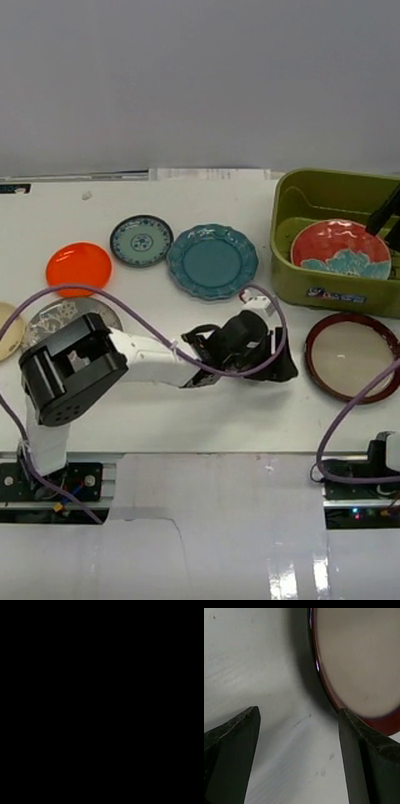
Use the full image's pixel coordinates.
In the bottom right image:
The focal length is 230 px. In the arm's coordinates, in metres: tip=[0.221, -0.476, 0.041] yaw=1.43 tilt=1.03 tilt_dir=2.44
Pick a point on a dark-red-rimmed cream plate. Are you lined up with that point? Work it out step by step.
Dark-red-rimmed cream plate: at (374, 632)
Spot straight below the gripper: (280, 709)
Gap right in the picture ≈ 0.106 m
Gap up in the picture ≈ 0.065 m
Picture right, in the arm's axes = (cos(yaw), sin(yaw)) = (cos(1.43), sin(1.43)) = (0.140, 0.990)
Picture up, in the arm's axes = (-sin(yaw), cos(yaw)) = (-0.990, 0.140)
Move = gap right × picture right + gap up × picture up = 0.106 × (0.140, 0.990) + 0.065 × (-0.990, 0.140) = (-0.050, 0.114) m
Goal = tip + move = (0.221, -0.476) + (-0.050, 0.114) = (0.171, -0.362) m
Length of the move = √((-0.050)² + 0.114²) = 0.124 m
Lined up (within 0.02 m)? 0.124 ≥ 0.02, so no
